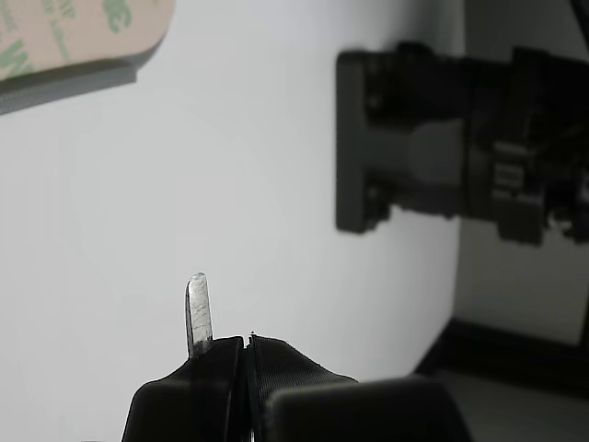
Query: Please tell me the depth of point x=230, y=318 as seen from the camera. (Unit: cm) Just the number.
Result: 37
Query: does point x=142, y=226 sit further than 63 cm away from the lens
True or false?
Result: false
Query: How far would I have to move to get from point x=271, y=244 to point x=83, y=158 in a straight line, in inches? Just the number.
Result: 7
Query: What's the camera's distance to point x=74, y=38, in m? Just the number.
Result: 0.19
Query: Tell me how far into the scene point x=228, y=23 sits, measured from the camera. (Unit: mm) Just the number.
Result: 311
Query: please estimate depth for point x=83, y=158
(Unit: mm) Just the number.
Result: 243
